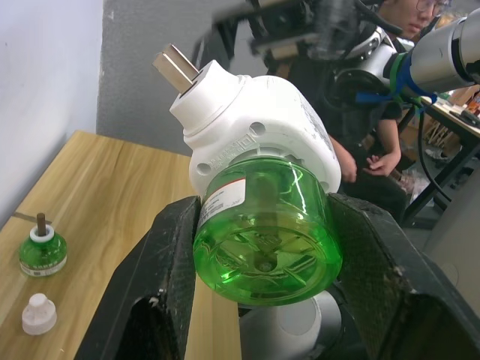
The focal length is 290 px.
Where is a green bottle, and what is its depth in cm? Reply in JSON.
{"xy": [265, 244], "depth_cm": 8.0}
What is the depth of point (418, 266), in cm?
6.0
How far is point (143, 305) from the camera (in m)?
0.06
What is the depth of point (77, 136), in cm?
43.1
